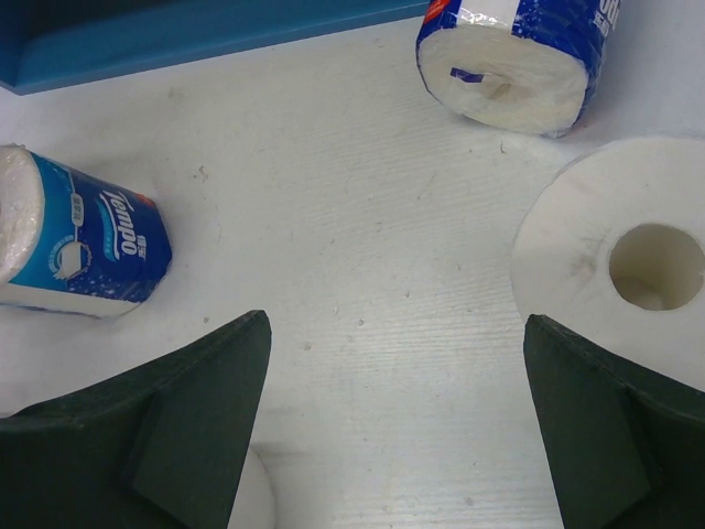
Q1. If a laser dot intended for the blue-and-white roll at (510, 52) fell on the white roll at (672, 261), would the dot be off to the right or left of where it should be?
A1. right

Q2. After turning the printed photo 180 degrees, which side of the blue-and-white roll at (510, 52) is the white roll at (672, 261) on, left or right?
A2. left

